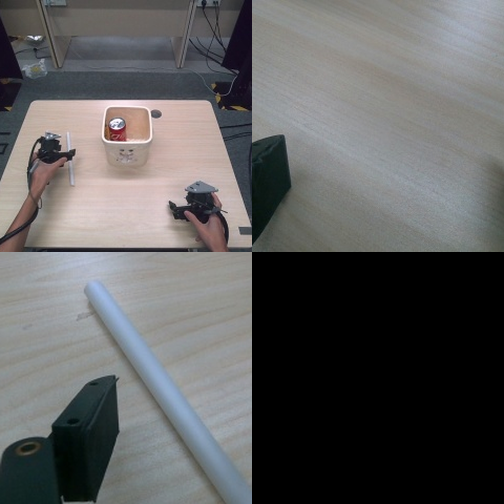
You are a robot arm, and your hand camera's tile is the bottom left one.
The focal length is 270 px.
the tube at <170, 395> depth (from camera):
0.13 m
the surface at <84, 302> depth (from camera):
0.17 m
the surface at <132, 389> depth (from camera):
0.14 m
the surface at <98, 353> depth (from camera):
0.15 m
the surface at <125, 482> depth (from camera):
0.12 m
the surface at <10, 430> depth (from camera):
0.13 m
